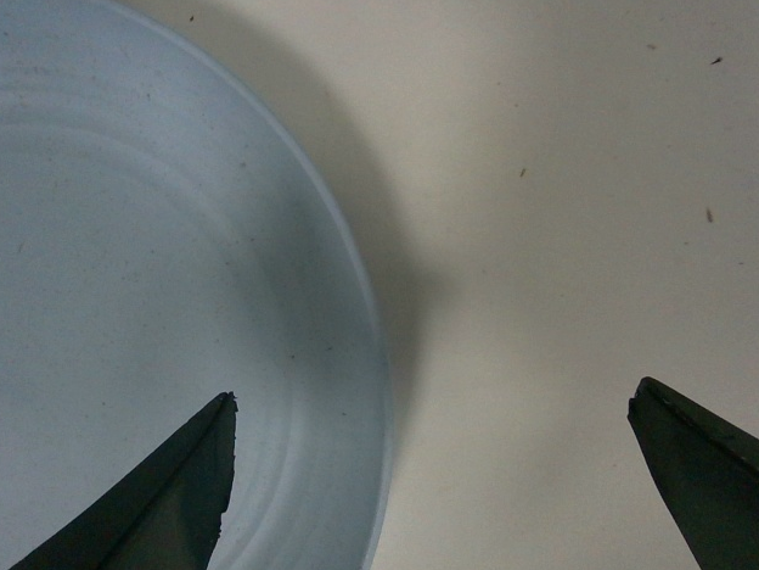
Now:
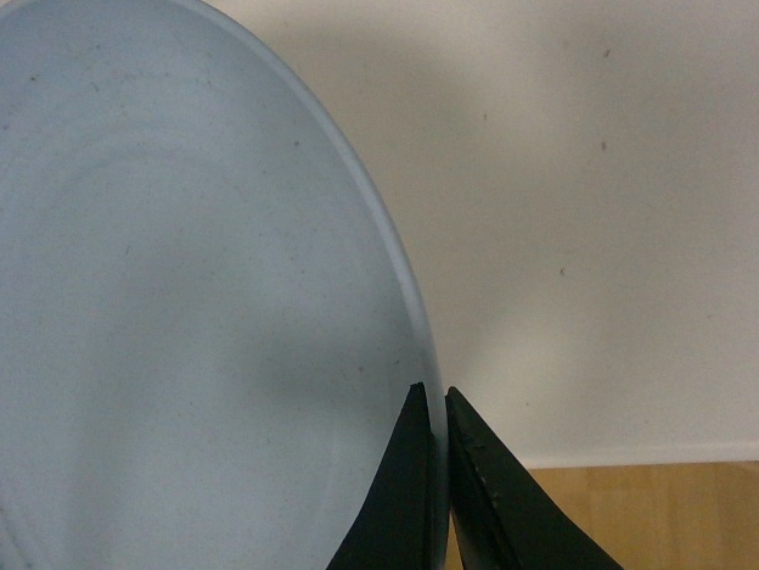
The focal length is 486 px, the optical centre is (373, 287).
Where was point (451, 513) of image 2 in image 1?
on the gripper
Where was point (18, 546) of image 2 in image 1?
out of view
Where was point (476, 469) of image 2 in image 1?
on the gripper
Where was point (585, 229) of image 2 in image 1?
[665, 314]
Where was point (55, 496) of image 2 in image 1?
out of view
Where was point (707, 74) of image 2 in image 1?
out of view
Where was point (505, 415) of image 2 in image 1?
out of view
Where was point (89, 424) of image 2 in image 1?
out of view
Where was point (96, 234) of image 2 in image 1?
out of view
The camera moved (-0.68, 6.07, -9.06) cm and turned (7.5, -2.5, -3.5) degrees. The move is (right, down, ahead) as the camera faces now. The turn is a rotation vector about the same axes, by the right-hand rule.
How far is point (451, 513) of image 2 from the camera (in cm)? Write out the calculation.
In image 1: it moves with the camera, so can't triangulate
Estimated depth: about 8.7 cm
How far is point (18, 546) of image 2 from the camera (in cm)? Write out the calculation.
In image 1: out of view, so can't triangulate
Estimated depth: about 17.0 cm
